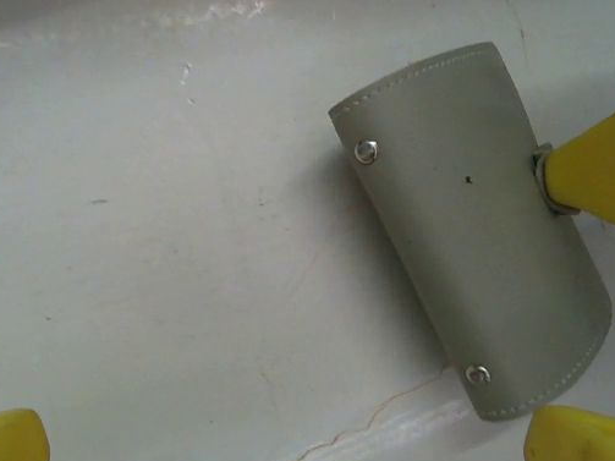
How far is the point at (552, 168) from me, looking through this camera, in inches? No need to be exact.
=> 6 in.
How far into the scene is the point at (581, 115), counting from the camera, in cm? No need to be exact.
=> Roughly 20 cm.
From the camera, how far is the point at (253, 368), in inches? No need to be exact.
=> 6 in from the camera.
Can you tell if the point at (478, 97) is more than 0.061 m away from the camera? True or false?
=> True
